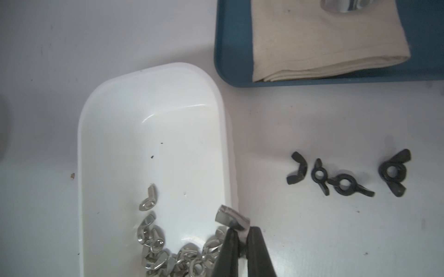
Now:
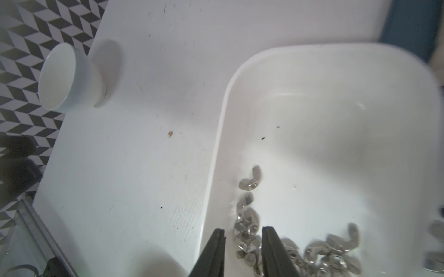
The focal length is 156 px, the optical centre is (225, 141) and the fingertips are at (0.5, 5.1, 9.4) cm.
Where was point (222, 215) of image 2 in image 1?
[125, 242]
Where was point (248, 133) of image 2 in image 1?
[138, 156]
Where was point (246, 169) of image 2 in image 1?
[144, 190]
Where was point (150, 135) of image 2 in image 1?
[53, 183]
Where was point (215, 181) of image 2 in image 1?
[95, 215]
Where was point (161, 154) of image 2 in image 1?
[68, 199]
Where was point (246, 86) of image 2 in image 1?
[104, 119]
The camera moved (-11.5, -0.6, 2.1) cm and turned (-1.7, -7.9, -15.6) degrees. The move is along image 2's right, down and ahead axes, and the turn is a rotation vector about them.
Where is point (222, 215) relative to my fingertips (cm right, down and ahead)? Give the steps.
Match in image 1: (125, 242)
Lens distortion: small
Corrected for the turn = (125, 242) rotated by (1.7, 7.9, 15.6) degrees = (134, 203)
Shift in x = 134 − 222 = -88 px
Pixels from centre = 134 − 225 = -91 px
Depth = (focal length × move right − pixels from centre × move ahead) / shift = (156 × (-11.5) − (-91) × 2.1) / (-88) = (-1794 − (-191.1)) / (-88) = -1602.9 / (-88) = 18.2 cm
Right of the camera ≈ -0.3 cm
Down from the camera ≈ 8.0 cm
From the fingertips = (right, down, depth) − fingertips = (-0.3, 8.0, 18.2) − (0.5, 5.1, 9.4) = (-0.8, 2.9, 8.8) cm
Would the fingertips close on that exact spot? no
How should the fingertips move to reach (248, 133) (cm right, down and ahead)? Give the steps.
Match in image 1: (138, 156)
Lens distortion: small
Corrected for the turn = (138, 156) rotated by (1.7, 7.9, 15.6) degrees = (164, 131)
Shift in x = 164 − 248 = -84 px
Pixels from centre = 164 − 225 = -61 px
Depth = (focal length × move right − pixels from centre × move ahead) / shift = (156 × (-11.5) − (-61) × 2.1) / (-84) = (-1794 − (-128.1)) / (-84) = -1665.9 / (-84) = 19.8 cm
Right of the camera = (x − centre x) × depth / focal length = (248 − 225) × 19.8 / 156 = 2.9 cm
Down from the camera = (y − centre y) × depth / focal length = (133 − 141) × 19.8 / 156 = -1.0 cm
From the fingertips = (right, down, depth) − fingertips = (2.9, -1.0, 19.8) − (0.5, 5.1, 9.4) = (2.4, -6.1, 10.4) cm
Would the fingertips close on that exact spot? no
